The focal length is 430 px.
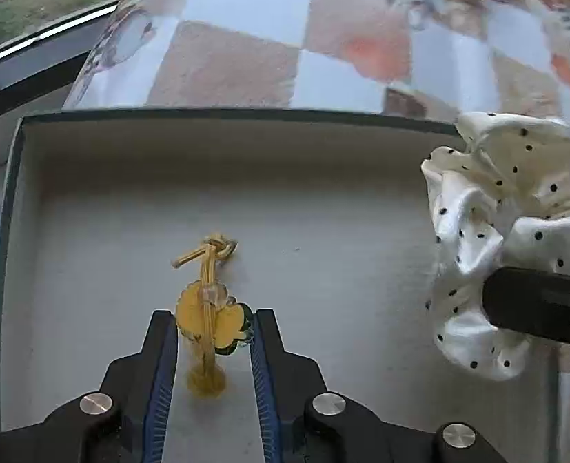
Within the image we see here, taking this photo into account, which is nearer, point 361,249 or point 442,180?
point 442,180

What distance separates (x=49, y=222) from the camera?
0.493 ft

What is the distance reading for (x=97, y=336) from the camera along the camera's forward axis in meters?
0.144

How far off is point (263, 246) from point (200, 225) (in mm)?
26

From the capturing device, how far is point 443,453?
6.8 cm

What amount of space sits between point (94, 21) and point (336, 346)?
28.47 inches

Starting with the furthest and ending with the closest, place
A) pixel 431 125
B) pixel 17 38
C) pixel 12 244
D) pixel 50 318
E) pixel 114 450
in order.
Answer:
pixel 17 38, pixel 431 125, pixel 50 318, pixel 12 244, pixel 114 450

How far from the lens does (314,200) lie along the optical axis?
0.579 ft

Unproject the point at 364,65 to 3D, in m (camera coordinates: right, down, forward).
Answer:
(0.044, -0.086, 0.211)

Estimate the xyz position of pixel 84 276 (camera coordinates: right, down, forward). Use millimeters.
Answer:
(-76, 18, 148)

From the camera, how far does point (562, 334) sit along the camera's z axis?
0.327 feet

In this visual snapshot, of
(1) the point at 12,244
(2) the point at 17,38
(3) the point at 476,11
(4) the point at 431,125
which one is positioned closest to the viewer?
(1) the point at 12,244

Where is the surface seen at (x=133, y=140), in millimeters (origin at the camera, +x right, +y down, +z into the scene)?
(-55, -33, 147)

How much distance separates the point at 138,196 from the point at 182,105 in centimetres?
4.9

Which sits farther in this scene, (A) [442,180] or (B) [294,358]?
(A) [442,180]

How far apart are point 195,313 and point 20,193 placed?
0.075m

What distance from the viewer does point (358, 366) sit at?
161mm

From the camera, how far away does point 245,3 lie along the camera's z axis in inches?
8.15

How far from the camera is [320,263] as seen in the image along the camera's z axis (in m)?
0.170

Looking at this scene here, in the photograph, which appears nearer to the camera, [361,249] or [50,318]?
[50,318]

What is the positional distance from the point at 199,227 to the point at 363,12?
0.162m

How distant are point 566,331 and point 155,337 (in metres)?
0.112

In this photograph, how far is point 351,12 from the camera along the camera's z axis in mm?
222
